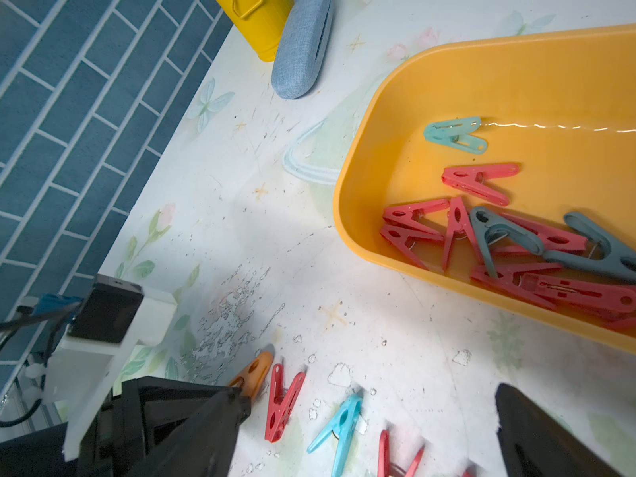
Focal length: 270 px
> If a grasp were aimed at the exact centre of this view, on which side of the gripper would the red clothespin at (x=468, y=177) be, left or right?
Right
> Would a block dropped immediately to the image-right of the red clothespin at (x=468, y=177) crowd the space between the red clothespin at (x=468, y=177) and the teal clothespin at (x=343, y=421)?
No
